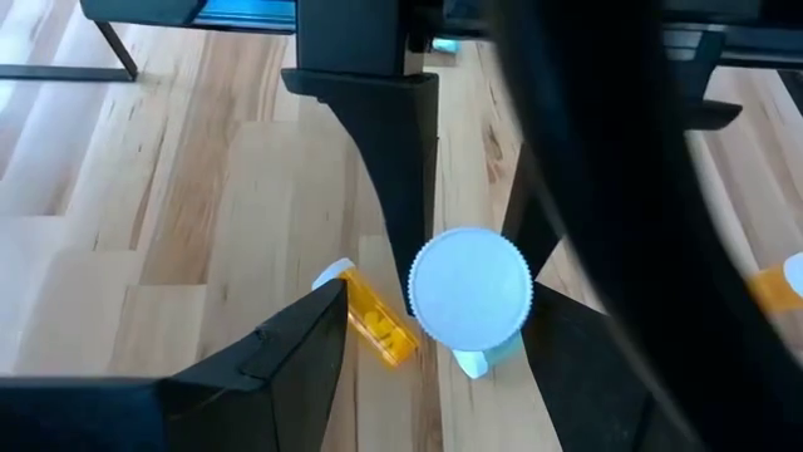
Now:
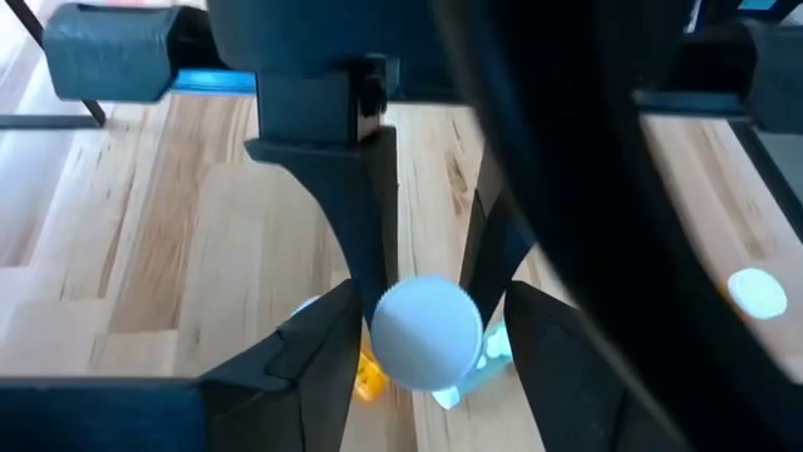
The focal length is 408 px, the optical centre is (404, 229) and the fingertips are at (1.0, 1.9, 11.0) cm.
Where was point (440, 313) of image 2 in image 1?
[483, 270]
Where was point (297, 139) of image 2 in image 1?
[338, 71]
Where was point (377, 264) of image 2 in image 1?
[415, 215]
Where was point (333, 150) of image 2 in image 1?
[378, 78]
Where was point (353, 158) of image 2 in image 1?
[400, 88]
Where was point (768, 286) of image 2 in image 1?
out of view
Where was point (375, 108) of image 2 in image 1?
[423, 45]
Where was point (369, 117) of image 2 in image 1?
[416, 53]
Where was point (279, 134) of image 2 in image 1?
[318, 64]
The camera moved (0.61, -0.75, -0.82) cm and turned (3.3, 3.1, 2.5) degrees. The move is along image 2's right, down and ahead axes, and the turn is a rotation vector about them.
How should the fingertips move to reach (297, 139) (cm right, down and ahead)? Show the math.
Match in image 1: (338, 71)
Lens distortion: small
Without the rotation = (338, 71) rotated by (-3.3, -3.1, -2.5) degrees = (310, 99)
Parallax in y = 99 − 139 = -40 px
Pixels from centre = 99 − 229 = -130 px
Depth = (focal length × move down − pixels from centre × move ahead) / parallax = (408 × (-0.75) − (-130) × (-0.82)) / (-40) = (-306 − 106.6) / (-40) = -412.6 / (-40) = 10.3 cm
Right of the camera = (x − centre x) × depth / focal length = (297 − 404) × 10.3 / 408 = -2.7 cm
Down from the camera = (y − centre y) × depth / focal length = (139 − 229) × 10.3 / 408 = -2.3 cm
From the fingertips = (right, down, depth) − fingertips = (-2.7, -2.3, 10.3) − (1.0, 1.9, 11.0) = (-3.7, -4.2, -0.7) cm
Between the fingers? no
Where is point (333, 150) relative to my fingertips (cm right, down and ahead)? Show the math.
Match in image 1: (378, 78)
Lens distortion: small
Without the rotation = (378, 78) rotated by (-3.3, -3.1, -2.5) degrees = (350, 105)
Parallax in y = 105 − 150 = -45 px
Pixels from centre = 105 − 229 = -124 px
Depth = (focal length × move down − pixels from centre × move ahead) / parallax = (408 × (-0.75) − (-124) × (-0.82)) / (-45) = (-306 − 101.68) / (-45) = -407.68 / (-45) = 9.1 cm
Right of the camera = (x − centre x) × depth / focal length = (333 − 404) × 9.1 / 408 = -1.6 cm
Down from the camera = (y − centre y) × depth / focal length = (150 − 229) × 9.1 / 408 = -1.8 cm
From the fingertips = (right, down, depth) − fingertips = (-1.6, -1.8, 9.1) − (1.0, 1.9, 11.0) = (-2.6, -3.7, -1.9) cm
Between the fingers? no
